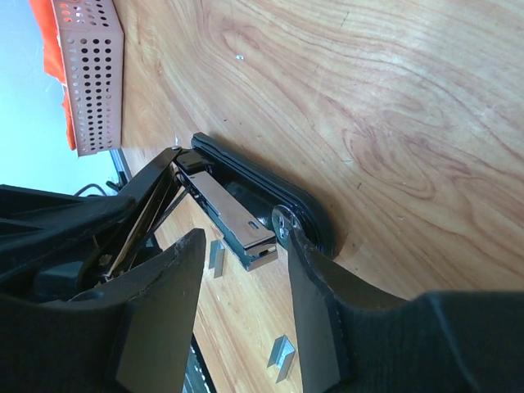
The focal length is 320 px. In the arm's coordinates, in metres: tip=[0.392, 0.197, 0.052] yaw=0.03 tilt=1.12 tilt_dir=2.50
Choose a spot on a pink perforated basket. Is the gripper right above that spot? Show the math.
Pink perforated basket: pixel (90, 30)
Spot straight below the gripper: (274, 229)
Error right in the picture ≈ -0.412 m
Error up in the picture ≈ 0.160 m
Picture right, in the arm's axes = (cos(yaw), sin(yaw)) = (cos(0.03), sin(0.03)) = (1.000, 0.030)
Picture up, in the arm's axes = (-sin(yaw), cos(yaw)) = (-0.030, 1.000)
Move = error right × picture right + error up × picture up = -0.412 × (1.000, 0.030) + 0.160 × (-0.030, 1.000) = (-0.417, 0.148) m
Goal = tip + move = (0.392, 0.197) + (-0.417, 0.148) = (-0.025, 0.345) m
Length of the move = √((-0.417)² + 0.148²) = 0.442 m
Lined up (within 0.02 m)? 0.442 ≥ 0.02, so no
